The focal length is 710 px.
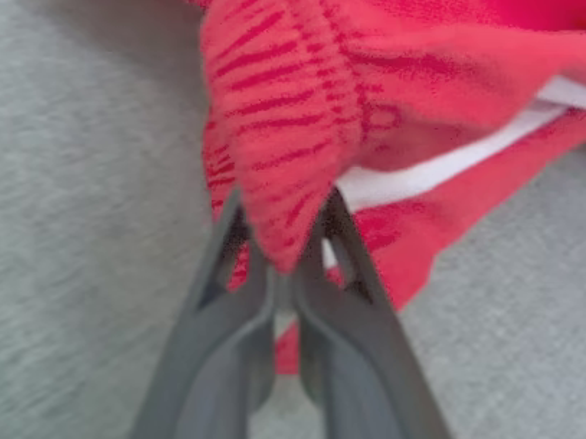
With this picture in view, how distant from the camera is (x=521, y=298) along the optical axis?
0.582ft

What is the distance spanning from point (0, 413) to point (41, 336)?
0.014m

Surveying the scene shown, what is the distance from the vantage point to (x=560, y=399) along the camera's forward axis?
16.6 cm

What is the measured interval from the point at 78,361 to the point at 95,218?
1.18 inches

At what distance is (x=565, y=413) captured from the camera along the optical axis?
0.539ft

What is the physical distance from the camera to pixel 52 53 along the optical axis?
16.0 centimetres

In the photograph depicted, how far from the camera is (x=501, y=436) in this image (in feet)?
0.504

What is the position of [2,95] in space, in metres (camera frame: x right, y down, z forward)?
(-0.063, -0.027, 0.148)

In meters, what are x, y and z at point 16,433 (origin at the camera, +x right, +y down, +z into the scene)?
(-0.044, 0.034, 0.114)

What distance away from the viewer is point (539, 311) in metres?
0.177

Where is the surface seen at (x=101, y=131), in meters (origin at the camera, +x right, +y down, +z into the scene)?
(-0.042, -0.019, 0.153)

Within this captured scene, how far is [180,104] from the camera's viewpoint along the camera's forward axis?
166mm

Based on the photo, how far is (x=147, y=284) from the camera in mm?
137

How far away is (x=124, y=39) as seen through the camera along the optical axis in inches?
6.74
